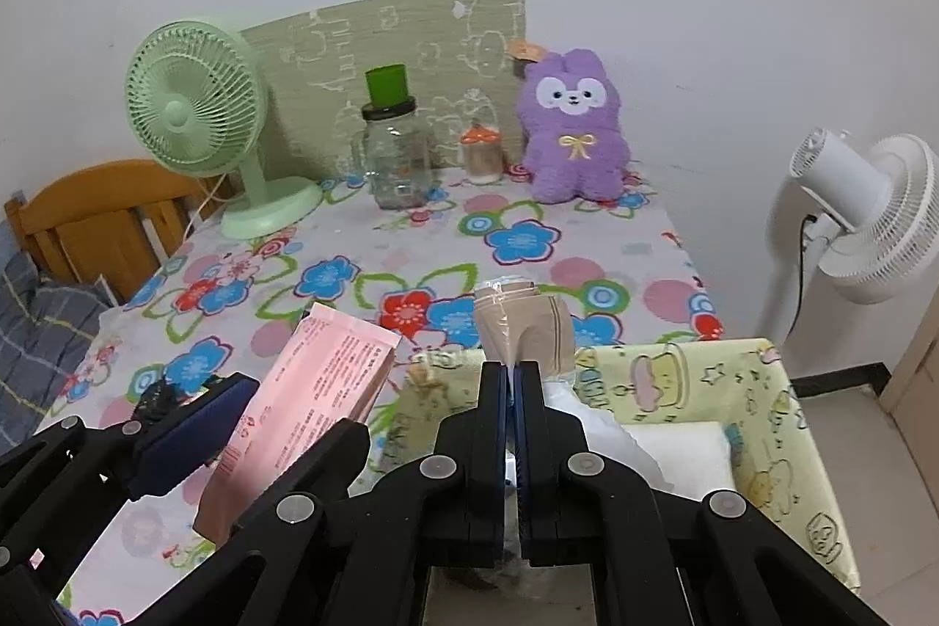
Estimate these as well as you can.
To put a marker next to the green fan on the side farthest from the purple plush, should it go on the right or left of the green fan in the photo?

Left

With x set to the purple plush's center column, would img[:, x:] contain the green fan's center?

No

